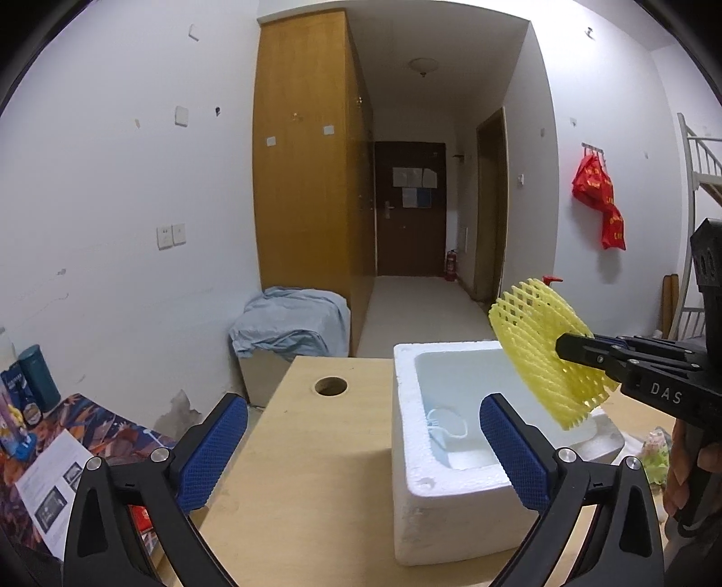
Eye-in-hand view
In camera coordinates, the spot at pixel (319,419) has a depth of 16.2 inches.
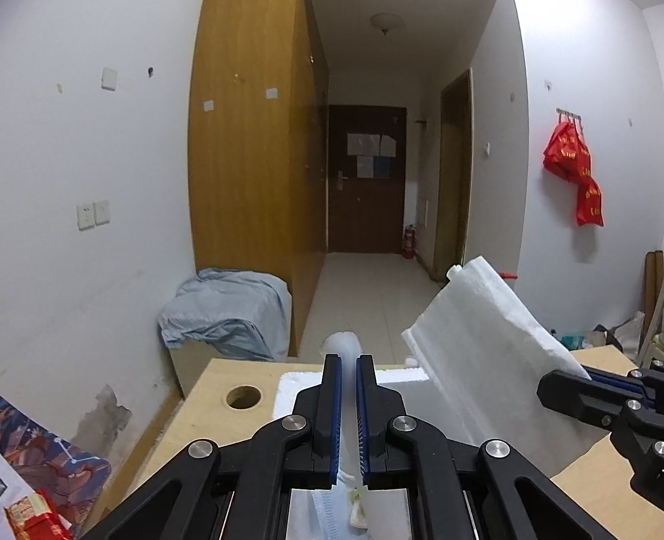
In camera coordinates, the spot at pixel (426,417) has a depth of 9.7 inches.
